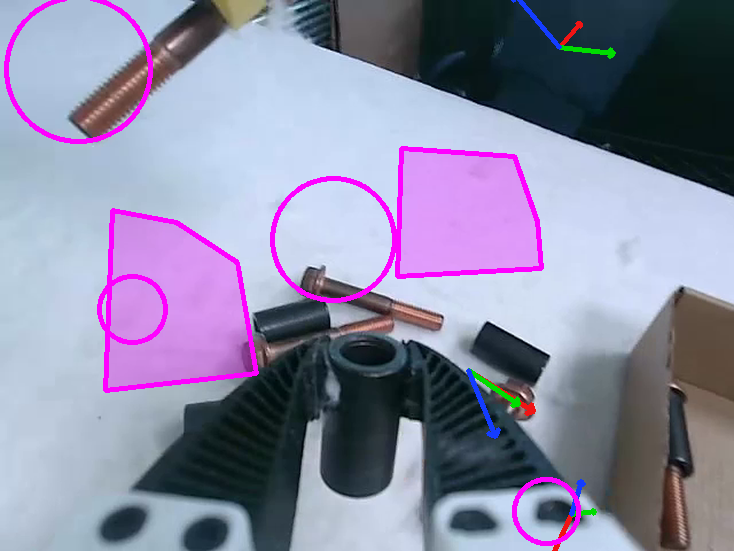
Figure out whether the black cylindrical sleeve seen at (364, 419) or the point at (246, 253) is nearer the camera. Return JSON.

{"estimate": "black cylindrical sleeve seen at (364, 419)"}

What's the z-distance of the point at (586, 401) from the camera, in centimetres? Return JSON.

{"estimate_cm": 25.7}

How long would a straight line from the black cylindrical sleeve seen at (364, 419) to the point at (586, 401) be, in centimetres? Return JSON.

{"estimate_cm": 17.5}

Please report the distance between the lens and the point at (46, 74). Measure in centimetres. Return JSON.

{"estimate_cm": 40.6}

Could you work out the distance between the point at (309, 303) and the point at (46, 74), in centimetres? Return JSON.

{"estimate_cm": 32.4}

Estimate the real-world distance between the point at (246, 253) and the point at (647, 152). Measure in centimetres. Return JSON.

{"estimate_cm": 54.0}

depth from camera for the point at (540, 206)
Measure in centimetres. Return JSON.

{"estimate_cm": 37.5}

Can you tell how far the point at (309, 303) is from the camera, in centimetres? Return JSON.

{"estimate_cm": 25.0}

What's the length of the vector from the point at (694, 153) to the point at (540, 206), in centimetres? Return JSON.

{"estimate_cm": 36.8}

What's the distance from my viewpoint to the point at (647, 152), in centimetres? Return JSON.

{"estimate_cm": 62.9}

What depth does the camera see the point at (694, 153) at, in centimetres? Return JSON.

{"estimate_cm": 61.8}

